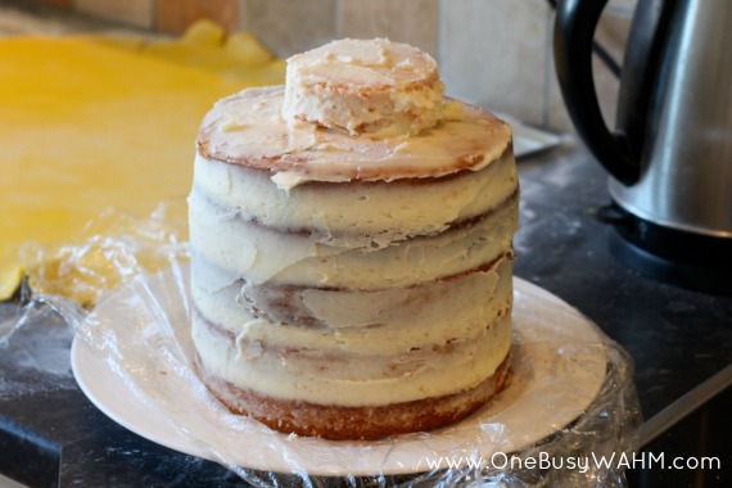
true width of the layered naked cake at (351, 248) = 152 mm.
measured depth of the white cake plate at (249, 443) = 810 mm.
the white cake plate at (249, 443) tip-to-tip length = 263 mm.
